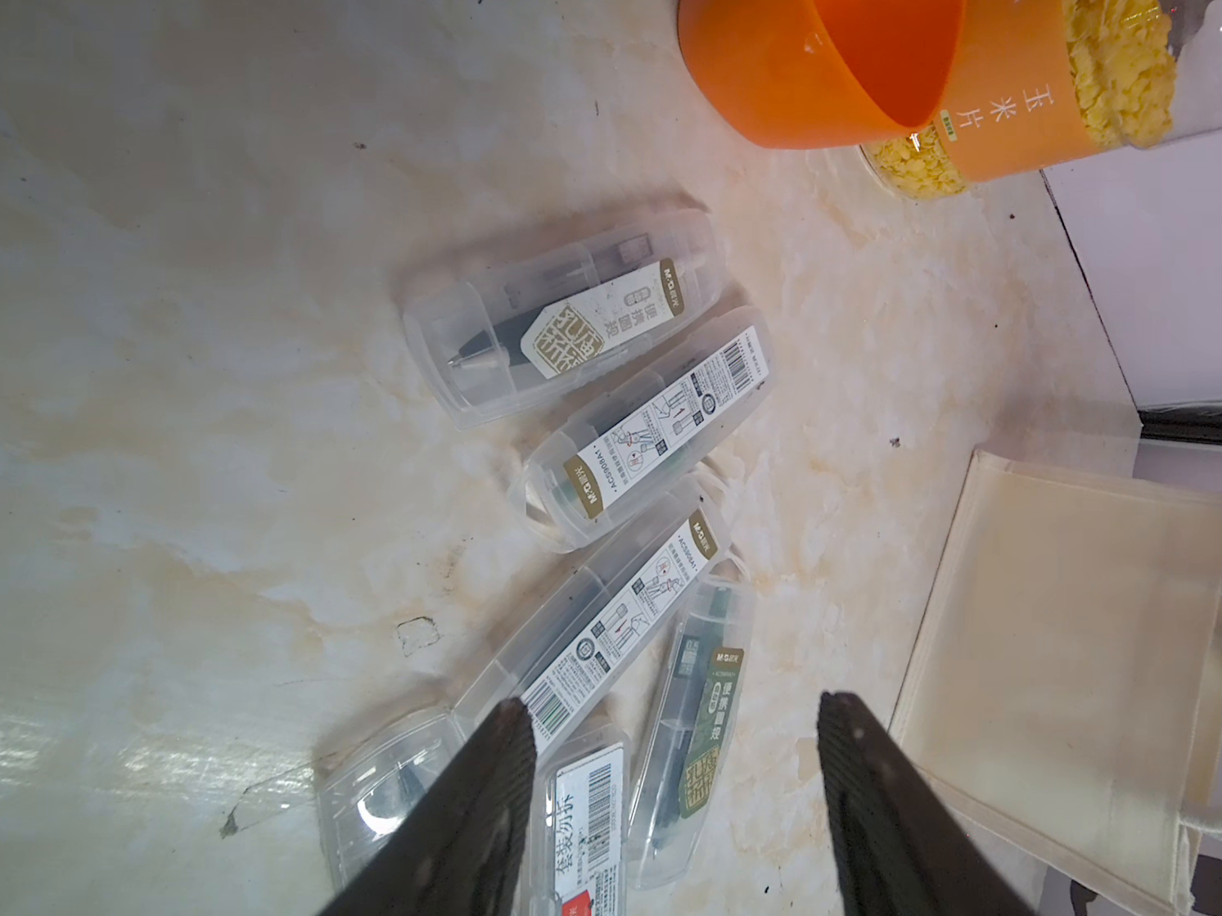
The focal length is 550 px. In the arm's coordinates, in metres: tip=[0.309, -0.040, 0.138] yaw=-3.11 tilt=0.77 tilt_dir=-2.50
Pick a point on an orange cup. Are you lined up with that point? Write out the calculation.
Orange cup: at (819, 39)
Where the gripper would land if lowered vertically: (449, 562)
Error right in the image ≈ 0.101 m
Error up in the image ≈ 0.166 m
Image right, in the arm's axes = (cos(yaw), sin(yaw)) = (cos(-3.11), sin(-3.11)) = (-1.000, -0.032)
Image up, in the arm's axes = (-sin(yaw), cos(yaw)) = (0.032, -1.000)
Move = error right * image right + error up * image up = 0.101 * (-1.000, -0.032) + 0.166 * (0.032, -1.000) = (-0.096, -0.169) m
New position = tip + move = (0.309, -0.040) + (-0.096, -0.169) = (0.213, -0.209) m
Distance to move = sqrt((-0.096)^2 + (-0.169)^2) = 0.194 m
Lined up (within 0.02 m)? 0.194 >= 0.02, so no
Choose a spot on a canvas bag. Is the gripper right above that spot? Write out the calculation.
Canvas bag: at (1059, 718)
Where the gripper would land if lowered vertically: (449, 562)
Error right in the image ≈ 0.330 m
Error up in the image ≈ -0.132 m
Image right, in the arm's axes = (cos(yaw), sin(yaw)) = (cos(-3.11), sin(-3.11)) = (-1.000, -0.032)
Image up, in the arm's axes = (-sin(yaw), cos(yaw)) = (0.032, -1.000)
Move = error right * image right + error up * image up = 0.330 * (-1.000, -0.032) + (-0.132) * (0.032, -1.000) = (-0.334, 0.121) m
New position = tip + move = (0.309, -0.040) + (-0.334, 0.121) = (-0.025, 0.081) m
Distance to move = sqrt((-0.334)^2 + 0.121^2) = 0.355 m
Lined up (within 0.02 m)? 0.355 >= 0.02, so no
